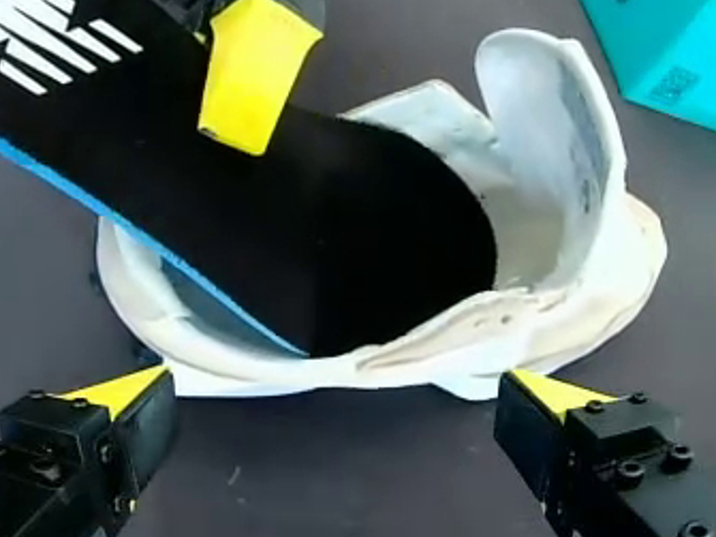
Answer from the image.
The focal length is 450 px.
What's the depth to the spot at pixel (710, 326)? [millimetres] Format: JSON
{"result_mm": 274}
Which is the more faraway one, the spot at pixel (396, 349) or the spot at pixel (340, 105)? Format: JSON
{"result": "spot at pixel (340, 105)"}
How far does the spot at pixel (291, 60) lie from the point of view of this shot? [millimetres] Format: JSON
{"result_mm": 113}
So which is further, the spot at pixel (33, 328) or the spot at pixel (449, 31)? Format: JSON
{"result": "spot at pixel (449, 31)"}
Tell me how far into the scene the spot at pixel (689, 343) sits, measured from the camera. [millimetres] Format: JSON
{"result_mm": 266}
How much distance lies between the spot at pixel (449, 31) and the spot at pixel (710, 326), point to point? [millimetres] Format: JSON
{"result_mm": 320}
